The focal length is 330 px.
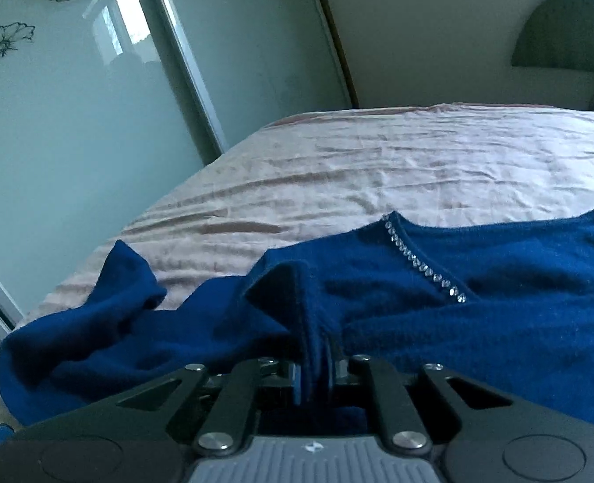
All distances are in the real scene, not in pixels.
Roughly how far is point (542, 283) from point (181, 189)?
53.3 cm

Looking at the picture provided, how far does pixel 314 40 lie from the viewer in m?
1.225

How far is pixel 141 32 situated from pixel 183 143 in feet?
1.189

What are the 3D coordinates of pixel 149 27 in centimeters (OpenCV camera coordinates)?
(-42.2, -60.5, 71.4)

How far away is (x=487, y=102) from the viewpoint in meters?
1.086

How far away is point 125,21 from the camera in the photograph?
25.72 inches

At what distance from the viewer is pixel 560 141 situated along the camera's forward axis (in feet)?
1.005

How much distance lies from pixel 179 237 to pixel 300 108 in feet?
3.221

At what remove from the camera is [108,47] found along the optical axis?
2.107ft

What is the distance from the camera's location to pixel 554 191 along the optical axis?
240mm

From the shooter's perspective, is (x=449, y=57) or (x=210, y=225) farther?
(x=449, y=57)

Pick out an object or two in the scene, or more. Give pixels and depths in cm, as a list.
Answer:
- rhinestone neckline (454, 293): 17.5 cm
- wrinkled pinkish-beige bed sheet (405, 164): 36.1 cm

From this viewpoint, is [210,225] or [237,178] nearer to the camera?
[210,225]

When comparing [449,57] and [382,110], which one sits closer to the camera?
[382,110]

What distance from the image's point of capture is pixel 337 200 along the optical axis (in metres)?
0.338

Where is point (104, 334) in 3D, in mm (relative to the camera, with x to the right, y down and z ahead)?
(-155, 71, 224)

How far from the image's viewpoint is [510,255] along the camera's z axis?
185 millimetres

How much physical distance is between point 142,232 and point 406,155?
37.3cm
